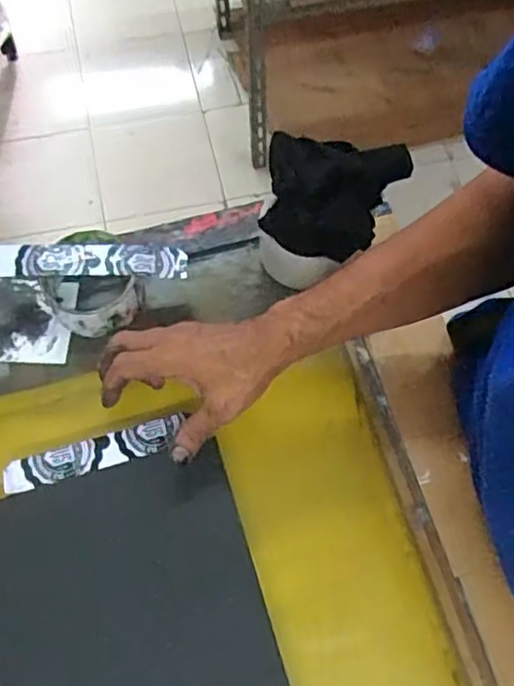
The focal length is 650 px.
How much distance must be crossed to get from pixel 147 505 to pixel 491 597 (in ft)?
0.896

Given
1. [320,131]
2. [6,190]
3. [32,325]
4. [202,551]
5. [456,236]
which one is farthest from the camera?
[320,131]

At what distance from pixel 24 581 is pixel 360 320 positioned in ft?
1.057

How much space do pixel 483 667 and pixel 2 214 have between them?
4.592 feet

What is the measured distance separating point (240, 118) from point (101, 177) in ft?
1.300

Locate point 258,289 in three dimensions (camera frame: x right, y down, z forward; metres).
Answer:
(0.002, -0.050, 0.603)

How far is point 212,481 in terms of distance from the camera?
52.5 centimetres

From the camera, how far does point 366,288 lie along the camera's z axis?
48.3 cm

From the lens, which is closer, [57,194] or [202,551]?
[202,551]

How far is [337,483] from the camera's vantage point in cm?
57.0

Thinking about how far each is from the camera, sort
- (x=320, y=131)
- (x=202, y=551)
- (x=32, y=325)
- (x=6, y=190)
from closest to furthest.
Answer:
(x=202, y=551), (x=32, y=325), (x=6, y=190), (x=320, y=131)

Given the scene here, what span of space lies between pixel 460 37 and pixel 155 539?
1.624m

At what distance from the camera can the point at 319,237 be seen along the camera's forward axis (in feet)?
1.783

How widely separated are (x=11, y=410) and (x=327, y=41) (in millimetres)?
1378

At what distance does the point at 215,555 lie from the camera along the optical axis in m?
0.511

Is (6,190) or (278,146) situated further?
(6,190)

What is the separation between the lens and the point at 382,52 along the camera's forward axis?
166.2 centimetres

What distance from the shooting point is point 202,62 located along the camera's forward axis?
179.0 centimetres

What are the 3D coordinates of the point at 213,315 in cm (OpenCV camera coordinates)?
(-4.0, -2.5, 60.0)

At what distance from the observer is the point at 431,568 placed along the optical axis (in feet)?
1.636

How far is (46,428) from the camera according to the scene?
584 mm

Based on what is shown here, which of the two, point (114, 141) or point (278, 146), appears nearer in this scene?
point (278, 146)

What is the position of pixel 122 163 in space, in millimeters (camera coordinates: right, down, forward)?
(-322, -431, 1575)
